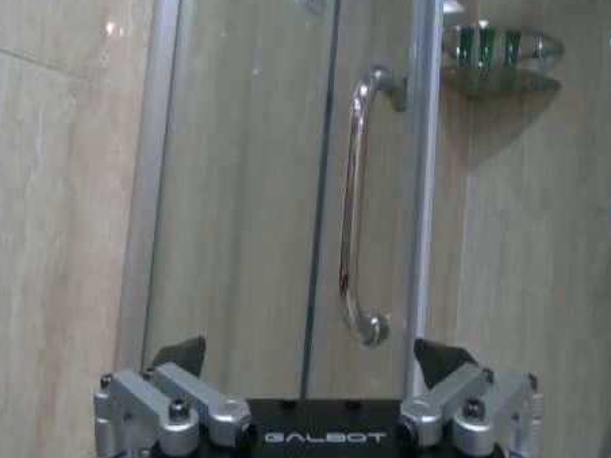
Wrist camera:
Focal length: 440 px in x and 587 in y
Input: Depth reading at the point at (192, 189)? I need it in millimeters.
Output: 558 millimetres.
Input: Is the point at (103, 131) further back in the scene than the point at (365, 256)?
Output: Yep.
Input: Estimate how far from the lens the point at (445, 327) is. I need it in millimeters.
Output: 1141 millimetres.
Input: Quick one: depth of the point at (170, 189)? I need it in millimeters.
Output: 644 millimetres.
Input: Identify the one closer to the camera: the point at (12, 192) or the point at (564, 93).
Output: The point at (12, 192).
